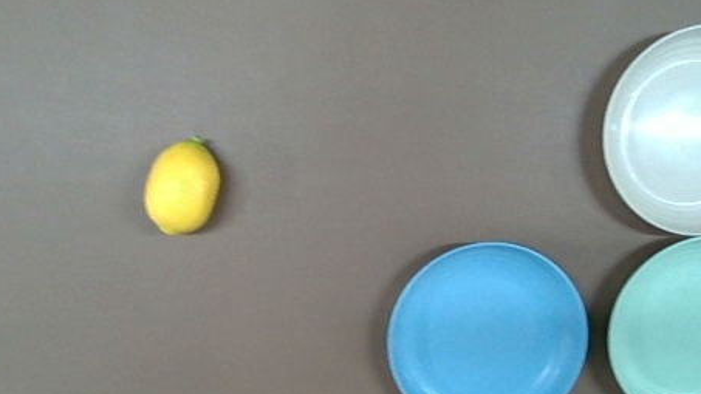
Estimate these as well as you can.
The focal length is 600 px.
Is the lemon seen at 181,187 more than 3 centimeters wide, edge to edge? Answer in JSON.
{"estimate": true}
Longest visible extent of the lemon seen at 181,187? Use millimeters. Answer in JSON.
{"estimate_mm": 93}
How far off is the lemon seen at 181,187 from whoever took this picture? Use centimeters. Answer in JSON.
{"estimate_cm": 53.0}
